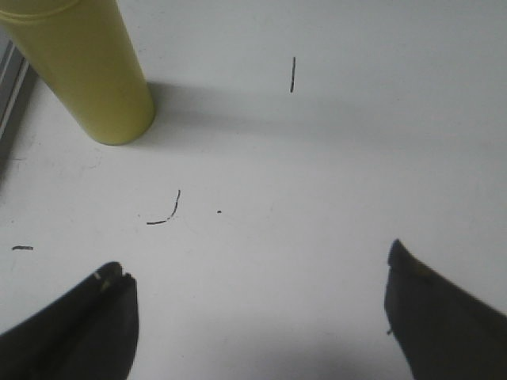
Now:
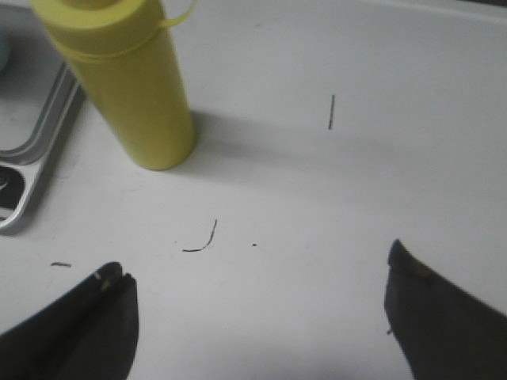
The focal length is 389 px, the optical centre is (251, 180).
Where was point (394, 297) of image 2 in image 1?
on the gripper
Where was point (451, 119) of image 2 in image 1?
[413, 73]
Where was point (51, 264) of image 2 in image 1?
[13, 248]
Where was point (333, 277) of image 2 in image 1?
[301, 238]
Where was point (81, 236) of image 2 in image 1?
[42, 216]
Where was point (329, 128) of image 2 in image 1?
[291, 91]
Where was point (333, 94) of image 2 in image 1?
[294, 56]
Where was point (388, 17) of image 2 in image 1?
out of view
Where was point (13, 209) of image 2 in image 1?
out of view
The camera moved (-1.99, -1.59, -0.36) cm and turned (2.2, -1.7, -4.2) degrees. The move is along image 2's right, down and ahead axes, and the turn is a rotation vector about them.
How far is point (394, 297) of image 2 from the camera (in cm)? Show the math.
Match in image 1: it moves with the camera, so can't triangulate
Depth: about 10.9 cm
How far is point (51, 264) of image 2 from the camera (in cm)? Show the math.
Match in image 1: (13, 248)
Lens distortion: small
With the camera's turn undone = (13, 248) rotated by (-2.2, 1.7, 4.2) degrees = (22, 245)
Shift in x = 22 - 51 = -29 px
Pixels from centre = 22 - 251 = -229 px
Depth = (focal length * move right - pixels from centre * move ahead) / shift = (389 * (-1.99) - (-229) * (-0.36)) / (-29) = (-774.11 - 82.44) / (-29) = -856.55 / (-29) = 29.5 cm
